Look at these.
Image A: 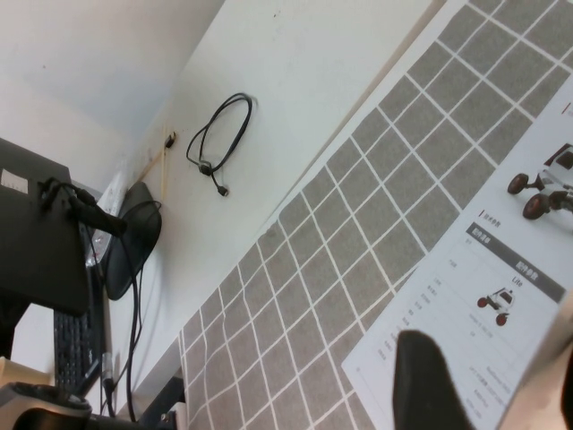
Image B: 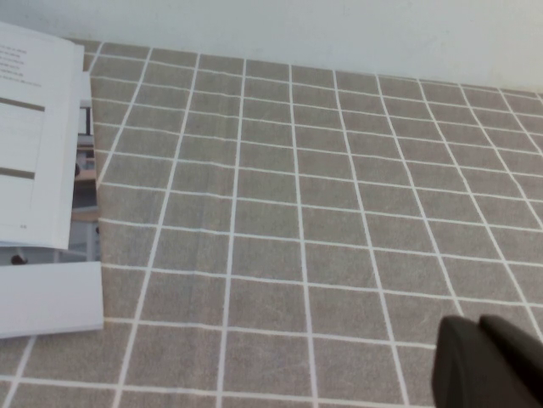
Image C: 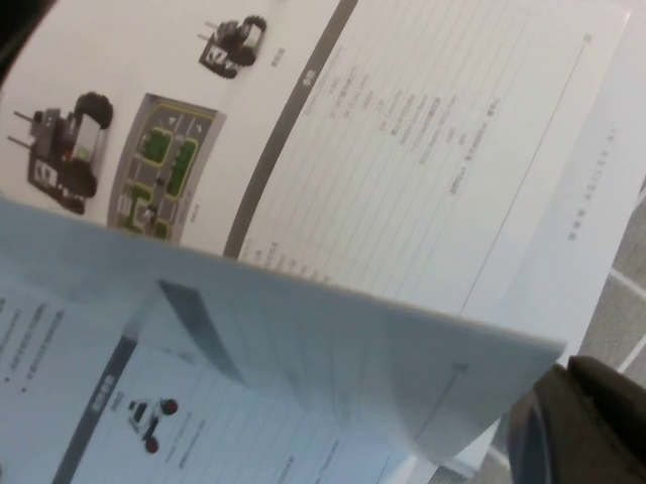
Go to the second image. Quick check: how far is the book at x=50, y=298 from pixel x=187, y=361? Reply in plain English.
roughly 0.082 meters

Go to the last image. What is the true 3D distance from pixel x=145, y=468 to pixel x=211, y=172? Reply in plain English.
It's about 0.155 meters.

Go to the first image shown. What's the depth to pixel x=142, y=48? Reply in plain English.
Roughly 1.199 meters from the viewpoint.

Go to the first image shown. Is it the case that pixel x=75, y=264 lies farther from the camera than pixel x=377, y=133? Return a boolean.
true

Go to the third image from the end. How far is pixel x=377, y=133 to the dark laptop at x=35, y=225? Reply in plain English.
0.556 meters

